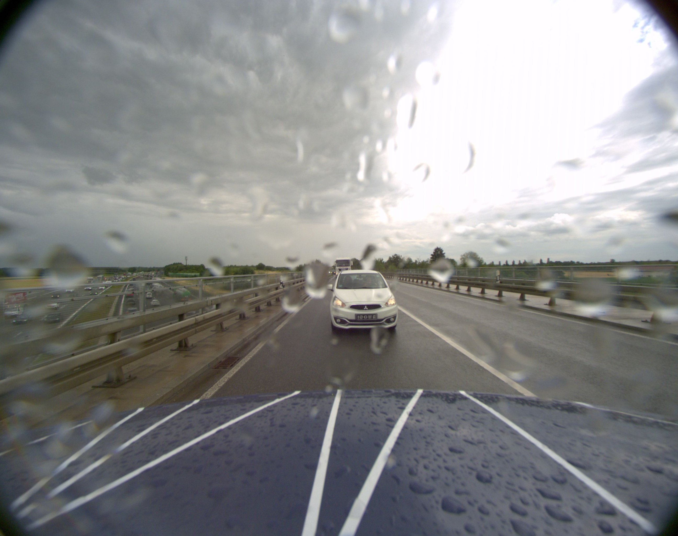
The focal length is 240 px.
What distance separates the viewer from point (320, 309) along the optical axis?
995 cm

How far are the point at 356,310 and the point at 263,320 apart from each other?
11.8 feet

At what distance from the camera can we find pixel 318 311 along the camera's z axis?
9.37 m

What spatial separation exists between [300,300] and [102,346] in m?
9.67

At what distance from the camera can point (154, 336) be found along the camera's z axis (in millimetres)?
5097

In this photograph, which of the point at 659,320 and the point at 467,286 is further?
the point at 467,286

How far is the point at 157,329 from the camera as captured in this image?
376cm

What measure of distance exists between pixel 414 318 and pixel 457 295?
22.7 feet

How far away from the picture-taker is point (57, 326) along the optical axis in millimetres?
39023

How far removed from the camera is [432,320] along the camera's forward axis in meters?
7.37

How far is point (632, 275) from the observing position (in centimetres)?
848

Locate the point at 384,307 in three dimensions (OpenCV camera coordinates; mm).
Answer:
(1109, 927, 5932)

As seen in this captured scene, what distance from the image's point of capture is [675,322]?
494 centimetres

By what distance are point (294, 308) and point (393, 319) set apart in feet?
19.1

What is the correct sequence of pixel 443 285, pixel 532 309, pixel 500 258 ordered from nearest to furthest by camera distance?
1. pixel 532 309
2. pixel 500 258
3. pixel 443 285

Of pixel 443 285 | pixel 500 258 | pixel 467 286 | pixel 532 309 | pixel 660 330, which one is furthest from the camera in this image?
pixel 443 285

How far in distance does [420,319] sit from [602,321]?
462cm

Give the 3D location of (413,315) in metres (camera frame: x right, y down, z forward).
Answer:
(2.49, 1.53, 8.09)

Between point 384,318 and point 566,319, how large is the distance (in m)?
5.57

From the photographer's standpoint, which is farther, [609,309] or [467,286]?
[467,286]

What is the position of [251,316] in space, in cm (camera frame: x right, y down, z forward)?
(-301, 155, 809)

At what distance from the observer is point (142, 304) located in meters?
5.80

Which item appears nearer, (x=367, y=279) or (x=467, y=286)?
(x=367, y=279)
